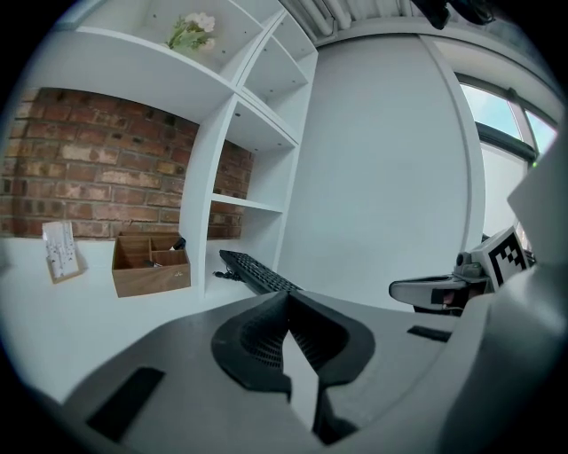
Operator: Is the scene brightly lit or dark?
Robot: Brightly lit
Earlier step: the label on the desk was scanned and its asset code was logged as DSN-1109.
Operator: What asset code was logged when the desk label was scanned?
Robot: The asset code logged for the desk was DSN-1109.
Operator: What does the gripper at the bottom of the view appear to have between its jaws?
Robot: There appears to be a thin white piece between the gripper's black jaws, though it isn't clear what it is.
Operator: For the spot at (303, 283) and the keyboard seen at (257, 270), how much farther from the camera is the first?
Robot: around 38.2 cm
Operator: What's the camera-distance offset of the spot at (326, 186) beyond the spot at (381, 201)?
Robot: around 17.1 cm
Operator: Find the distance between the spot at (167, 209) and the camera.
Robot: around 41.5 cm
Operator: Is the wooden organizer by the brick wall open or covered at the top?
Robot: The wooden organizer is open at the top.
